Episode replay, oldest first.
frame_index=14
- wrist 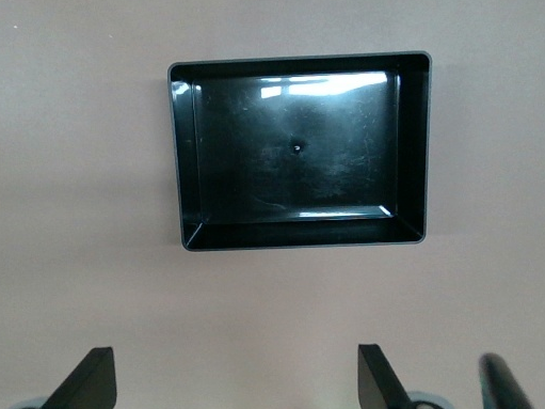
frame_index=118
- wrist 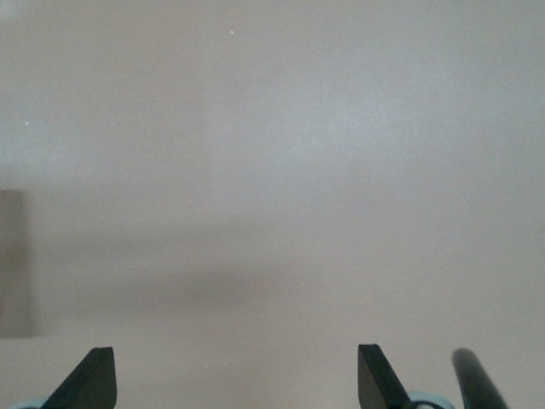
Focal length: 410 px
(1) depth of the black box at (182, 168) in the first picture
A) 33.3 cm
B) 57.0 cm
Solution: B
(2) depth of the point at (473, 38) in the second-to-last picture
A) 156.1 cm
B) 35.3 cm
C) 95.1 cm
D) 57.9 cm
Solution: D
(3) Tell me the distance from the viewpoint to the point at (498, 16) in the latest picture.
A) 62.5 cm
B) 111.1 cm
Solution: A
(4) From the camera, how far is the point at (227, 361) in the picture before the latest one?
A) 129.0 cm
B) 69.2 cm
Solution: B
